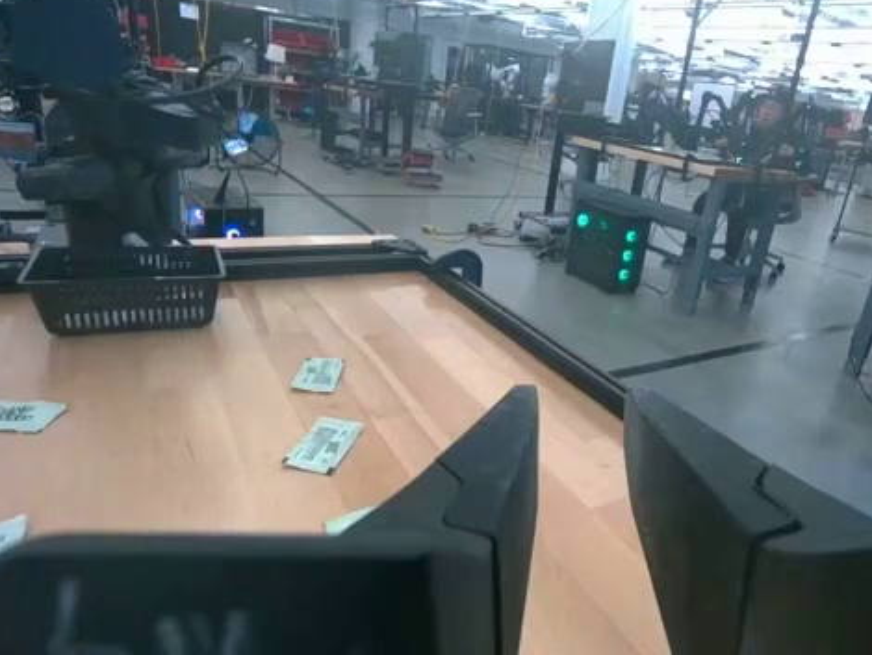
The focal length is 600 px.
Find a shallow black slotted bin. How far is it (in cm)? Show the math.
Location: (138, 286)
Edge pixels: (121, 249), (121, 331)
Span in pixels = 331 - 249 = 82 px
Actual span ~ 7.6 cm
Distance = focal length * actual span / span in pixels = 600 * 7.6 / 82 = 55.6 cm
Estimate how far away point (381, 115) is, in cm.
460.2
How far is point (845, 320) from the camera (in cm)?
358.1
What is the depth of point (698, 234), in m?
3.375
